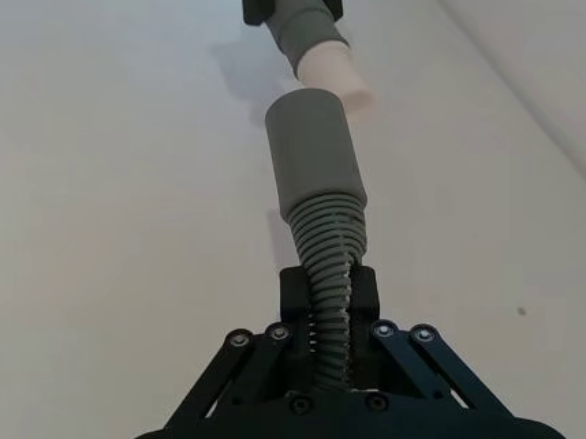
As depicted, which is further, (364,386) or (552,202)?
(552,202)

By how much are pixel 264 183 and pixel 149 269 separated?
0.088m

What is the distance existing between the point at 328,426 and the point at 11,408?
161mm

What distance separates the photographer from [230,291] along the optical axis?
269 mm

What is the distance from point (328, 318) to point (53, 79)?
26.4 cm

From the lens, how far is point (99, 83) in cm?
34.4

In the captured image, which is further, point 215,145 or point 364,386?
point 215,145

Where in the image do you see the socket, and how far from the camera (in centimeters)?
(312, 143), 18.0 centimeters

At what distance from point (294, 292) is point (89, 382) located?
0.384 feet

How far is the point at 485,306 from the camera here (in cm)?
29.6

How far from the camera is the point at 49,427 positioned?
212 mm

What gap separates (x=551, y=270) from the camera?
0.324 meters

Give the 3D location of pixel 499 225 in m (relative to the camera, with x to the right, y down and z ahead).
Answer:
(0.132, 0.004, 0.339)

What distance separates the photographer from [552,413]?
26.5cm

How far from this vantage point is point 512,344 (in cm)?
28.6

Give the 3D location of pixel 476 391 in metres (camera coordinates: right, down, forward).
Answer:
(0.045, 0.043, 0.130)

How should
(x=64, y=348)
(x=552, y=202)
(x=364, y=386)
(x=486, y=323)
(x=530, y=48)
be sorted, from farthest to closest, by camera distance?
(x=530, y=48)
(x=552, y=202)
(x=486, y=323)
(x=64, y=348)
(x=364, y=386)

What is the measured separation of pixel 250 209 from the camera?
0.307 metres
